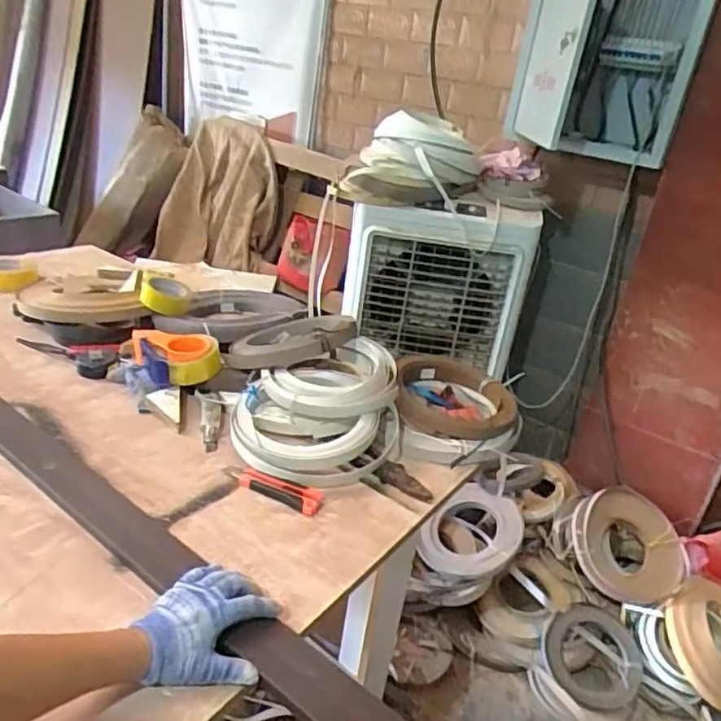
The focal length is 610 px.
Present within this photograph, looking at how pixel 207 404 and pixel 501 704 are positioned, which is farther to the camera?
pixel 501 704

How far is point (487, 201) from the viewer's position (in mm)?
1737

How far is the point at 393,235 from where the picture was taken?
1753mm

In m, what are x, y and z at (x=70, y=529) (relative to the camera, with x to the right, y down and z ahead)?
(-0.349, 0.203, 0.736)

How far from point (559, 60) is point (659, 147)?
0.376 m

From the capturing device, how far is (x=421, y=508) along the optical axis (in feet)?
2.698

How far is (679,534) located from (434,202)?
3.713 ft

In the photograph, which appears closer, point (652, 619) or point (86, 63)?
point (652, 619)

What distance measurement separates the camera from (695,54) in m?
1.508

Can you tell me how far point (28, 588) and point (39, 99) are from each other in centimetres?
197.7

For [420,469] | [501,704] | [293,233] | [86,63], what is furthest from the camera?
[293,233]

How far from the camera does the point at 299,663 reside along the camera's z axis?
580 mm

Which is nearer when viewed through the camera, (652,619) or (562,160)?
(652,619)

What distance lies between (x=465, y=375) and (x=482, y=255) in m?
0.725

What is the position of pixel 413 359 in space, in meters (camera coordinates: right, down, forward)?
(0.096, -0.002, 1.104)

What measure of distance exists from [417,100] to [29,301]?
1595 mm

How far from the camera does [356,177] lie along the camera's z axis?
1778 mm

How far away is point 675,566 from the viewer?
1.594m

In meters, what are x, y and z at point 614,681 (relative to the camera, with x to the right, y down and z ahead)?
(0.597, 0.754, 1.437)

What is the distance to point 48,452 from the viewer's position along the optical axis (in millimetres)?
837

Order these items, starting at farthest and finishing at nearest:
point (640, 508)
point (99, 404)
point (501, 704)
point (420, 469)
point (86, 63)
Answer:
point (86, 63) > point (640, 508) > point (501, 704) > point (99, 404) > point (420, 469)

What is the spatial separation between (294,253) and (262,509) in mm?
1722

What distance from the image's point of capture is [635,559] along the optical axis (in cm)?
166.5
